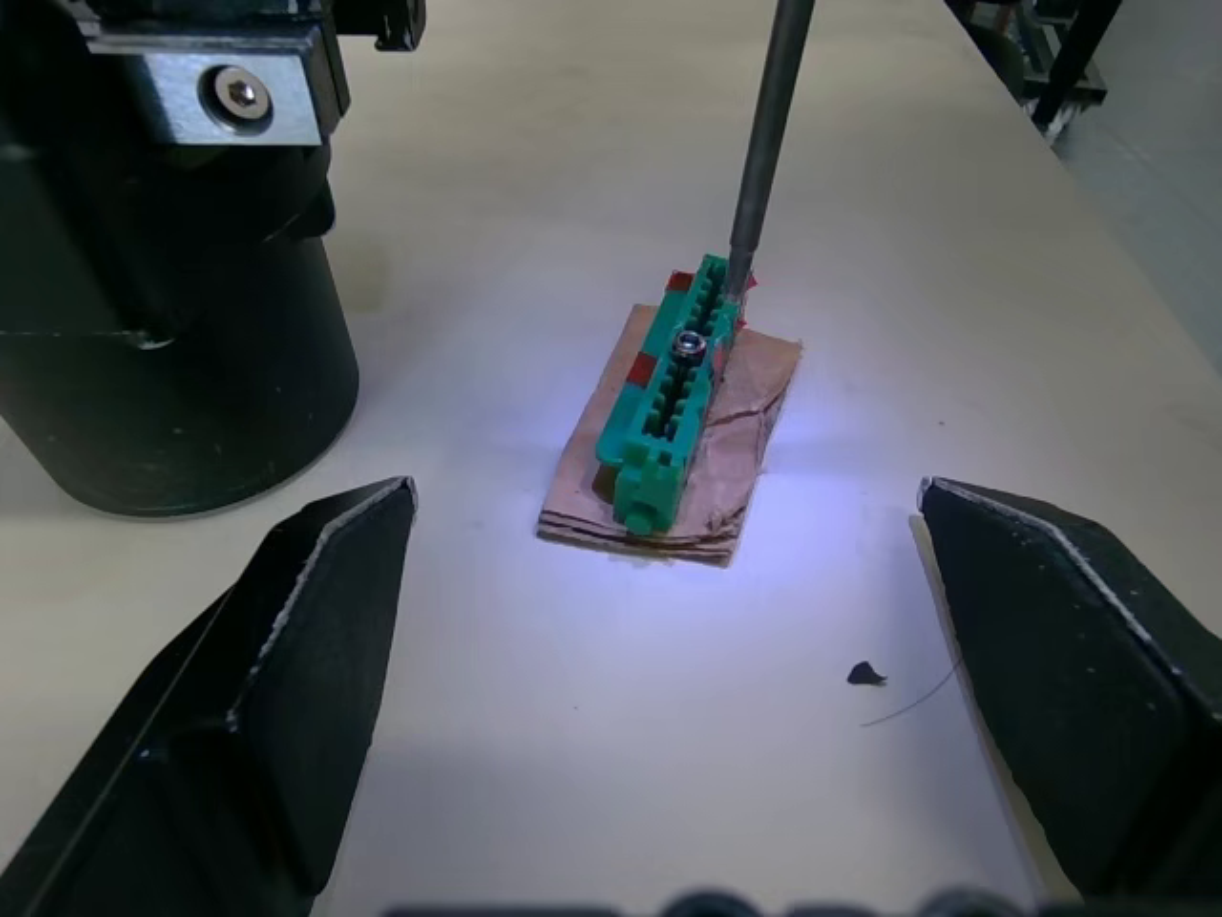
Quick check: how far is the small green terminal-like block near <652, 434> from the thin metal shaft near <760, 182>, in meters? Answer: 0.033 m
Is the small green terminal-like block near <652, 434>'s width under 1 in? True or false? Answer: true
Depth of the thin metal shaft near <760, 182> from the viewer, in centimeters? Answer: 9.0 cm
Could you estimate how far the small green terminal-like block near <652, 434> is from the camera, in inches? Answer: 3.8 in
